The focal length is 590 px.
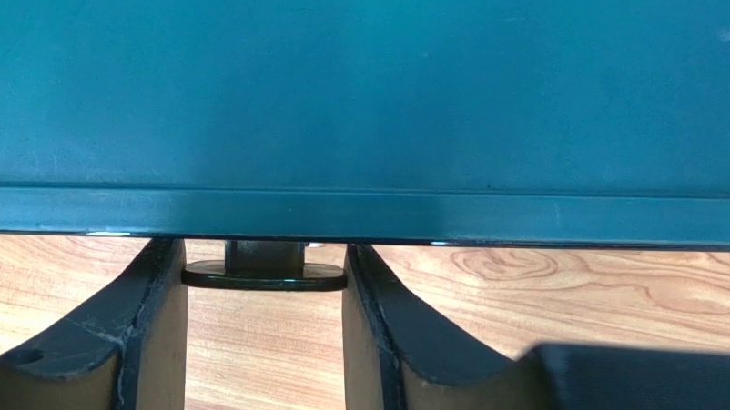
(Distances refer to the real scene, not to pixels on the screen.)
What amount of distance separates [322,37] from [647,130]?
59mm

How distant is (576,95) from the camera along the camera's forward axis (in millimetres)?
109

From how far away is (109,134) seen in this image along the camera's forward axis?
9.9cm

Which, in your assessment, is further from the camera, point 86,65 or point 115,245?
point 115,245

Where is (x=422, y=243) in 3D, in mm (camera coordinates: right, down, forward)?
(10, 7, 105)

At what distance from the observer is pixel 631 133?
0.11 metres

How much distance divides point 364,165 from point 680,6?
6.3cm

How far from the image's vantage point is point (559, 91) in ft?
0.36

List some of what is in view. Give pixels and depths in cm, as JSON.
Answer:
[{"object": "dark oval drawer handle", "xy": [263, 275], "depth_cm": 11.5}]

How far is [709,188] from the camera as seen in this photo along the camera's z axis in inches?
4.41

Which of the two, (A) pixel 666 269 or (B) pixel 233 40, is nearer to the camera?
(B) pixel 233 40

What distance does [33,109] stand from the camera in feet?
0.32

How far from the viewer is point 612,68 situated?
0.11m

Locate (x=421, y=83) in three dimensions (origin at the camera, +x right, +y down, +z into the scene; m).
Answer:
(0.010, -0.022, 0.106)

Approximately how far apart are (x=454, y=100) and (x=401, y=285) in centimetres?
3.4

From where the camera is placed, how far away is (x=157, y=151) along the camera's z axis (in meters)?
0.10

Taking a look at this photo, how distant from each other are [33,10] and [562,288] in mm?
241

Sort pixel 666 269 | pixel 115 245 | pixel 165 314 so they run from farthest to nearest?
pixel 666 269 → pixel 115 245 → pixel 165 314
